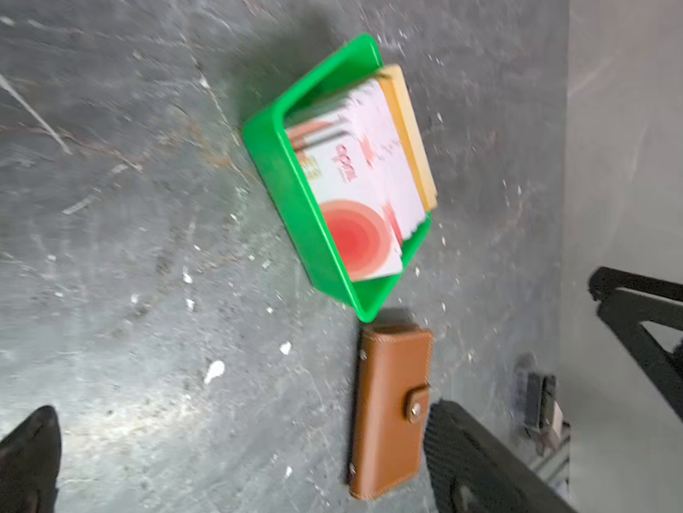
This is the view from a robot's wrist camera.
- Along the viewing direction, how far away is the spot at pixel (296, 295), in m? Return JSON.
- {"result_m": 0.259}
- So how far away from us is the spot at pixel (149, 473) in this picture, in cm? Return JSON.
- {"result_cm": 19.3}
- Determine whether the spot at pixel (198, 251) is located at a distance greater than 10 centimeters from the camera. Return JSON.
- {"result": true}
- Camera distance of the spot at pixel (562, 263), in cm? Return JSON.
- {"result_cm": 74.8}
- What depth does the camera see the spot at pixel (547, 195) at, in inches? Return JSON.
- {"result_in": 24.8}
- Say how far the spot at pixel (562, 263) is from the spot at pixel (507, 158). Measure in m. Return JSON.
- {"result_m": 0.302}
